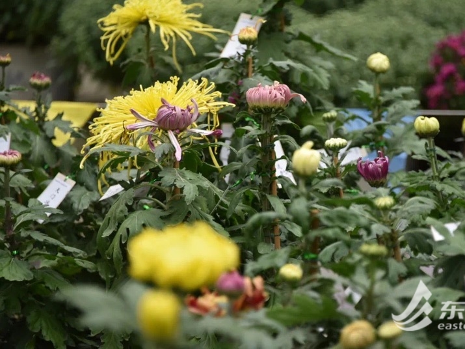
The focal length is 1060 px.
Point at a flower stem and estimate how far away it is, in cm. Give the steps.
Position in the image: (269, 174)
Opposite edges: (265, 113), (276, 249)
Span in pixels = sqrt((276 - 265)^2 + (249 - 113)^2) = 136 px
Real span: about 15.4 cm
Distance = focal length * real span / span in pixels = 1060 * 15.4 / 136 = 120.0 cm
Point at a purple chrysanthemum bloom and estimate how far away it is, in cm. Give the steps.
Position in the image: (172, 124)
Opposite edges: (126, 125), (222, 131)
Span in pixels = sqrt((222 - 126)^2 + (131 - 125)^2) = 96 px
Real span: about 10.5 cm
Distance = focal length * real span / span in pixels = 1060 * 10.5 / 96 = 115.9 cm
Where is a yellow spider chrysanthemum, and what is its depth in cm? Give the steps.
Position in the image: (149, 109)
Opposite edges: (83, 147), (214, 87)
Span in pixels = sqrt((214 - 83)^2 + (147 - 87)^2) = 144 px
Real span: about 16.9 cm
Distance = focal length * real span / span in pixels = 1060 * 16.9 / 144 = 124.4 cm
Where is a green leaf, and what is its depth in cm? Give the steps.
Position in the image: (305, 310)
Opposite edges: (266, 314), (336, 307)
Span in pixels = sqrt((336 - 266)^2 + (314 - 307)^2) = 70 px
Real span: about 6.0 cm
Distance = focal length * real span / span in pixels = 1060 * 6.0 / 70 = 90.9 cm
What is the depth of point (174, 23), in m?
1.574
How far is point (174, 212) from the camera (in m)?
1.187
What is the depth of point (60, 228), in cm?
147.2
